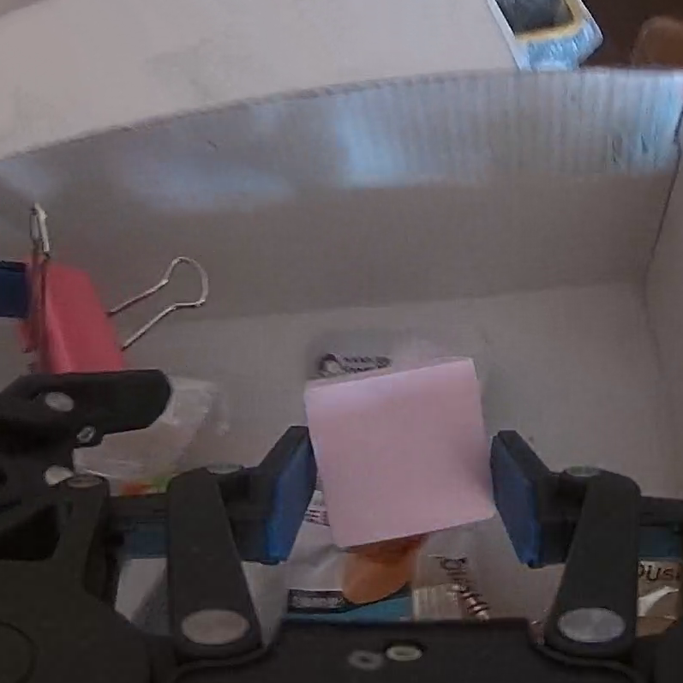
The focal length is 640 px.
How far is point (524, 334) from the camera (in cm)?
23.6
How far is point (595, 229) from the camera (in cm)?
21.1
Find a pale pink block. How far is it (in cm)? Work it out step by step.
Location: (402, 449)
Edge pixels: (388, 371), (416, 534)
Apparent size = sqrt((416 - 388)**2 + (534 - 371)**2) = 165 px
Physical size ~ 3.6 cm
Depth = focal length * physical size / apparent size = 640 * 3.6 / 165 = 14.0 cm
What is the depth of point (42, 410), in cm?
12.0
